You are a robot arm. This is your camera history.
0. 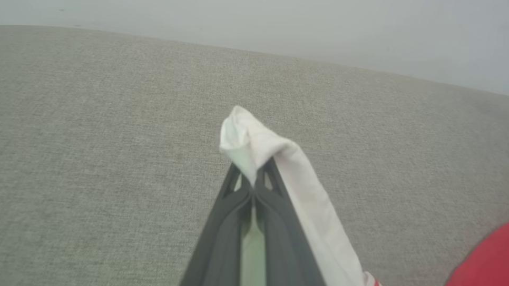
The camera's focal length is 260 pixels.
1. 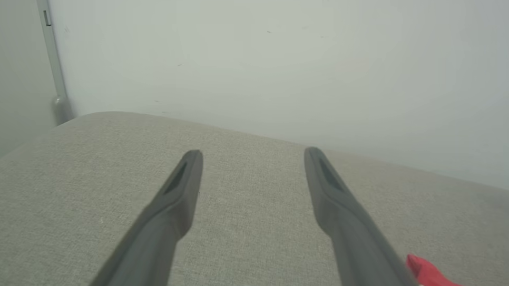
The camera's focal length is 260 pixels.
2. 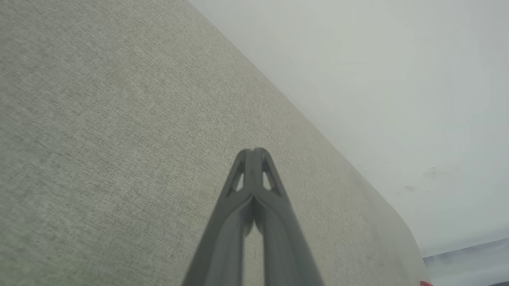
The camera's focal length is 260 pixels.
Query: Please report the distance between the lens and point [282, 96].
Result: 417 millimeters
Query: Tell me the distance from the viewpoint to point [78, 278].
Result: 137 millimeters
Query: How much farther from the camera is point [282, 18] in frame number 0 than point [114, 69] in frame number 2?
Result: 305 millimeters
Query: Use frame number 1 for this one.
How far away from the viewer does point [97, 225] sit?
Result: 262 millimeters
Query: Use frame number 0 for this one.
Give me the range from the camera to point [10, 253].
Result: 143 millimeters
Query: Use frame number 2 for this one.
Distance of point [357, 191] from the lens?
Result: 447 millimeters
